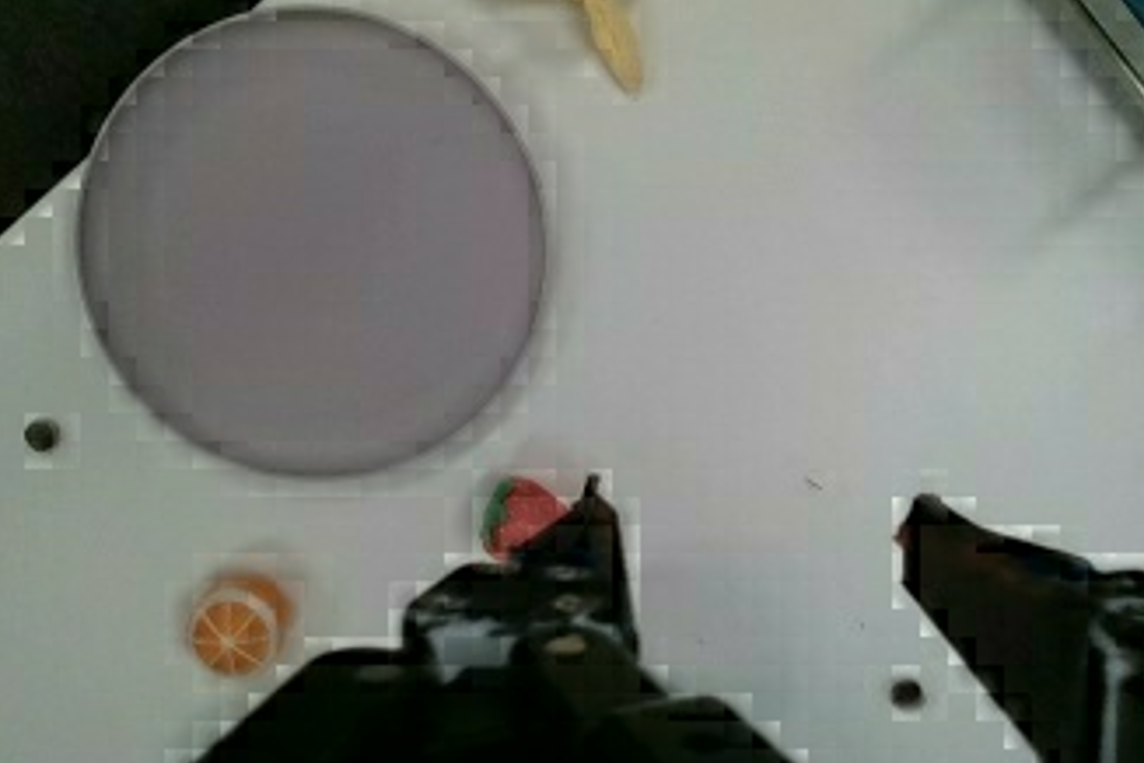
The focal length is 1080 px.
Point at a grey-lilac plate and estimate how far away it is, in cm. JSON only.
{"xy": [313, 239], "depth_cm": 56.4}
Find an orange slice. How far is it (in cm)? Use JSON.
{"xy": [236, 624], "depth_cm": 56.5}
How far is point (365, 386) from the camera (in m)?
0.569
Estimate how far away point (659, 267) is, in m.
0.584
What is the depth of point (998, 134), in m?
0.593
